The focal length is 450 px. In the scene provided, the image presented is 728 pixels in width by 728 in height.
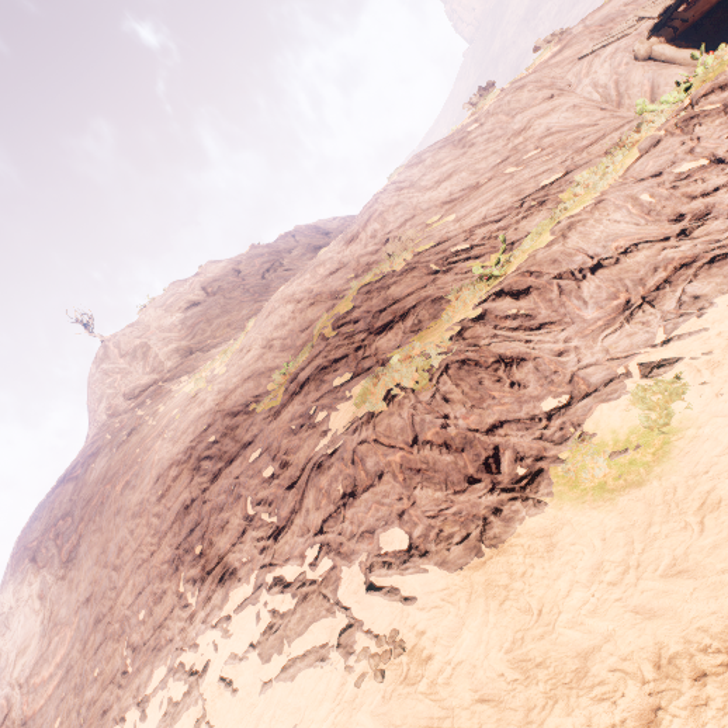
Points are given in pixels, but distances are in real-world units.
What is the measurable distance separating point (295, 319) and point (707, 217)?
1133 cm

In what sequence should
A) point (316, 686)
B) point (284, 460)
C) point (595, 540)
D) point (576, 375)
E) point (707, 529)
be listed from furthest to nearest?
point (284, 460) > point (576, 375) > point (316, 686) > point (595, 540) > point (707, 529)

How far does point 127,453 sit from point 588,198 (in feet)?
68.5

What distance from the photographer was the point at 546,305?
6696mm

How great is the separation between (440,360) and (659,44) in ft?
42.2

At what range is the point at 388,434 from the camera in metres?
6.55

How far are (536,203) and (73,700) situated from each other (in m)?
19.1

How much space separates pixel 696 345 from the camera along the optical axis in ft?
16.1

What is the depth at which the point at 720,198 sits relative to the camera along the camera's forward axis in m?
6.24

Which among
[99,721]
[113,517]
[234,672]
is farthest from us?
[113,517]

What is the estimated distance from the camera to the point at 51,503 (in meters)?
24.8

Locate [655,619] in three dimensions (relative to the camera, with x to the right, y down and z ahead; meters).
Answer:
(1.86, 1.64, 2.96)

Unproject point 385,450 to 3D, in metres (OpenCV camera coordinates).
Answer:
(0.30, 1.25, 6.47)

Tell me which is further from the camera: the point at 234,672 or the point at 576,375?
the point at 234,672

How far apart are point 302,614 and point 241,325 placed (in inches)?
970

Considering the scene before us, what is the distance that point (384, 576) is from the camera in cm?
542

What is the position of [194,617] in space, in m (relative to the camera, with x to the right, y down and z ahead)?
(-3.44, 5.12, 8.81)

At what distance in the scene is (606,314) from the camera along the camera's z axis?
6.18 metres

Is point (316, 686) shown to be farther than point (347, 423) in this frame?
No

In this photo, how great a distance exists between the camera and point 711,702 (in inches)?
90.0

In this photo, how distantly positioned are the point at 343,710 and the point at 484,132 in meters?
16.0

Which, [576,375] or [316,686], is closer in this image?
[316,686]

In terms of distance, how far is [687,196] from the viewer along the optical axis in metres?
6.54
